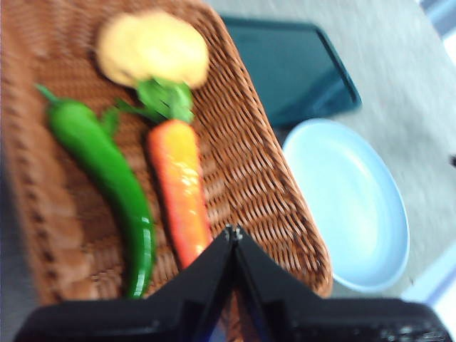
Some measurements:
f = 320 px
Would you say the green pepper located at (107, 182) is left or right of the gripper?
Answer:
To reach the green pepper located at (107, 182), the hand has to go left.
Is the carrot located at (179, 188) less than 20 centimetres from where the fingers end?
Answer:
Yes
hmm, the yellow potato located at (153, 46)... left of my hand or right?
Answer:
With respect to the fingers, the yellow potato located at (153, 46) is located on the left.
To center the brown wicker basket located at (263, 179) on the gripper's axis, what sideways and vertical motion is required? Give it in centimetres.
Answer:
To center the brown wicker basket located at (263, 179) on the tool axis, the gripper moves 2.7 centimetres right and 3.4 centimetres down.
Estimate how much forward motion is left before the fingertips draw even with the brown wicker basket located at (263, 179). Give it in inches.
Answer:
Measured along the approach axis, the fingertips are short of the brown wicker basket located at (263, 179) by 5.9 inches.
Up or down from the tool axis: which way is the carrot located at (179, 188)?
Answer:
To aim directly at the carrot located at (179, 188), the end effector must shift, in its own frame, down.
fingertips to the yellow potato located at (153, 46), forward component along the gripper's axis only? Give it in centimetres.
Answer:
Along the gripper's pointing direction, the yellow potato located at (153, 46) lies ahead of the fingertips by 15.3 centimetres.
